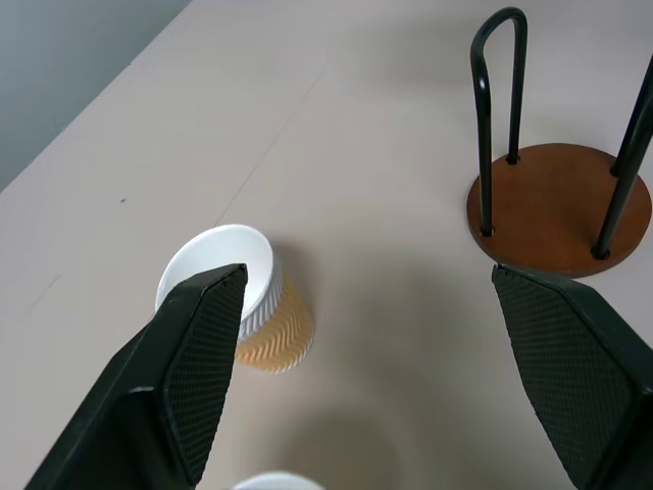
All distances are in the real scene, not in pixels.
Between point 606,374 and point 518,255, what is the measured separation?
204 mm

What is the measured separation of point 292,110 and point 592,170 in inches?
11.04

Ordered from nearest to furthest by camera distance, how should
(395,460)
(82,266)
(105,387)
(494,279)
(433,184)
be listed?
(105,387)
(494,279)
(395,460)
(433,184)
(82,266)

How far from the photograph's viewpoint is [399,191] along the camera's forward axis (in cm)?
31.6

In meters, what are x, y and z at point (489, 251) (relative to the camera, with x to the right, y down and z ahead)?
(0.106, 0.003, 0.263)

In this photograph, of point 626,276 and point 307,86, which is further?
point 307,86

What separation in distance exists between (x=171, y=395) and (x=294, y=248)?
0.866 feet

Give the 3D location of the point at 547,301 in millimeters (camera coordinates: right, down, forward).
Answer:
(44, 11, 79)

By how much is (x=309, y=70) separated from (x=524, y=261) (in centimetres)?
32.0

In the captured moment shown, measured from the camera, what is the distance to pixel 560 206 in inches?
10.16

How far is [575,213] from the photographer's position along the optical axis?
9.92 inches

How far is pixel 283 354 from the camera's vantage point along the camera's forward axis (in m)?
0.24

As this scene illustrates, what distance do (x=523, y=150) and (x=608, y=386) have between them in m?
0.26

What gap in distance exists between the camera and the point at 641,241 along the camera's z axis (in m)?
0.24

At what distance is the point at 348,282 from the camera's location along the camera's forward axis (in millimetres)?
291

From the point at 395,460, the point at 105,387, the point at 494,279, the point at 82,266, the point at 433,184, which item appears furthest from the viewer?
the point at 82,266

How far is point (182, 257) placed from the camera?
0.23 meters

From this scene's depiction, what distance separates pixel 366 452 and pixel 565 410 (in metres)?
0.18

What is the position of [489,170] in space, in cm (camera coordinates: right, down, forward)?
(8.6, -4.0, 21.2)

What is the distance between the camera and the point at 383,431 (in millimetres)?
230

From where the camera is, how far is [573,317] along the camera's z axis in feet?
0.23

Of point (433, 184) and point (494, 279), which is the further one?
point (433, 184)

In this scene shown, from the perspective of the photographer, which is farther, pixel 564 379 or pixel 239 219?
pixel 239 219
